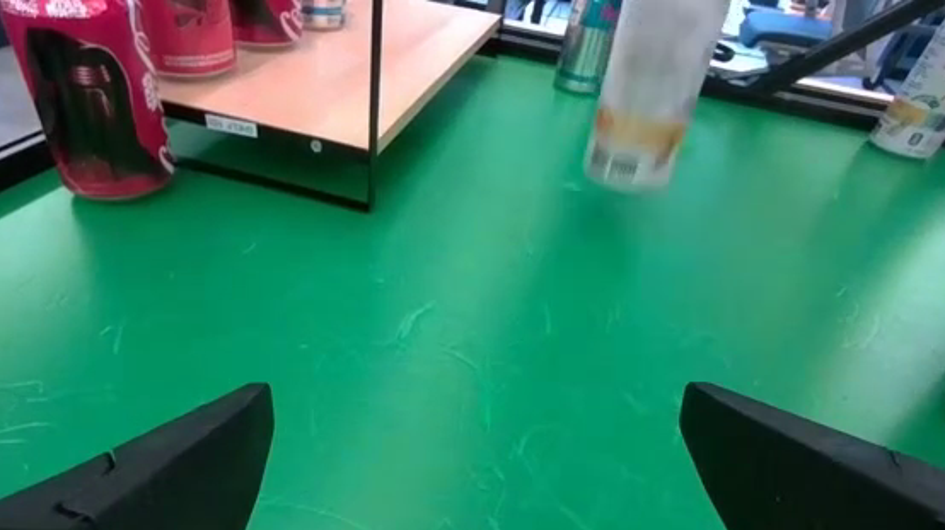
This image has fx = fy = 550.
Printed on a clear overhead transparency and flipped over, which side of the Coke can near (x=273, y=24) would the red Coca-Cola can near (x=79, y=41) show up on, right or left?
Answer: right
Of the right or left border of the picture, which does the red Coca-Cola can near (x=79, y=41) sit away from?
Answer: right
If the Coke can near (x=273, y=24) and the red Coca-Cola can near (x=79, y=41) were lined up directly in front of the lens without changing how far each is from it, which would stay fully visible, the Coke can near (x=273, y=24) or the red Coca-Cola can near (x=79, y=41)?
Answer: the red Coca-Cola can
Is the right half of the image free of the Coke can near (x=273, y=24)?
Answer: yes
